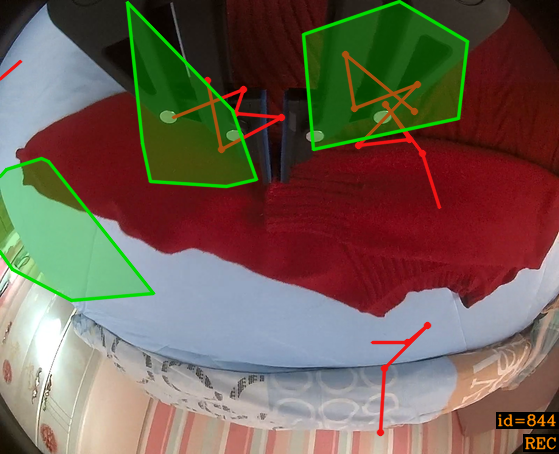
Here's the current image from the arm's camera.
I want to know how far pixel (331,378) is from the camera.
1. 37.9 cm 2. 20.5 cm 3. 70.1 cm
1
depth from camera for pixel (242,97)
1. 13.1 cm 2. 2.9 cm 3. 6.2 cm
3
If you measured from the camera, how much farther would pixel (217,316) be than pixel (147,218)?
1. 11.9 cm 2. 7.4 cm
1
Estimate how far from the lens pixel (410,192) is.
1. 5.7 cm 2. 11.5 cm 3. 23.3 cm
2
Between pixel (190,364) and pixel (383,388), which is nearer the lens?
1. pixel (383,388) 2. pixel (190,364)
1
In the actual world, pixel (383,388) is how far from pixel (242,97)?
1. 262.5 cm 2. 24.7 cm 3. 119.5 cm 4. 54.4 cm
4
